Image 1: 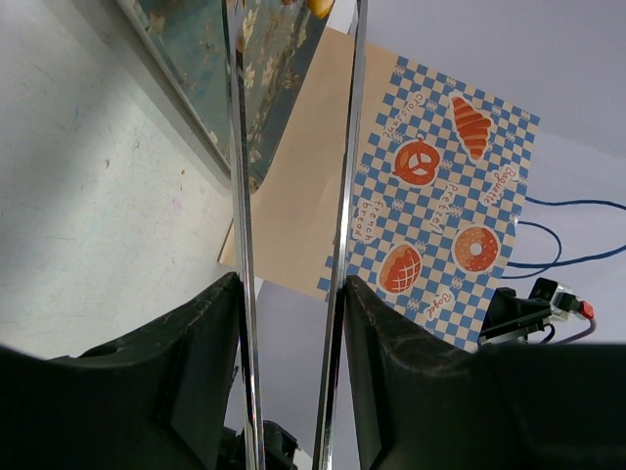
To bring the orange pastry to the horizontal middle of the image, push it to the left.
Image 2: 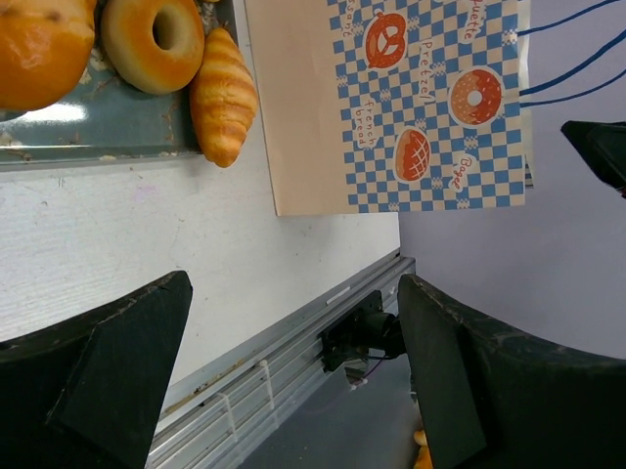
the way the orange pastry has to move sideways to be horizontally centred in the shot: right.
